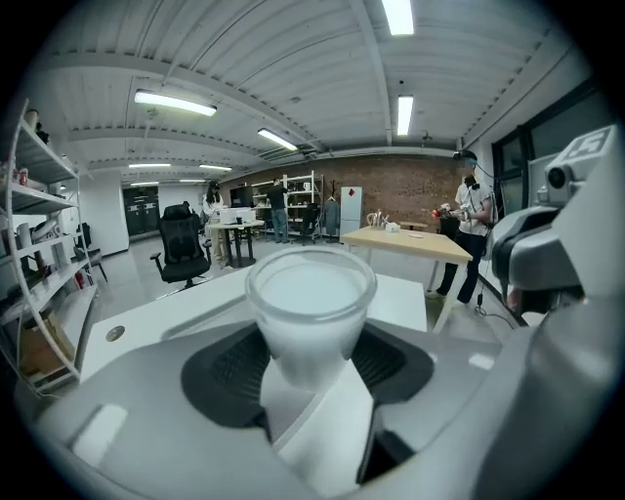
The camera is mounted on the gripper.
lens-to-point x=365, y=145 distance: 2.76 m
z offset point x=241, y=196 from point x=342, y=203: 0.48 m
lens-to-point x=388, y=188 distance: 2.71 m
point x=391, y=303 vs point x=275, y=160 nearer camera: point x=391, y=303
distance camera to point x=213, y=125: 1.72 m
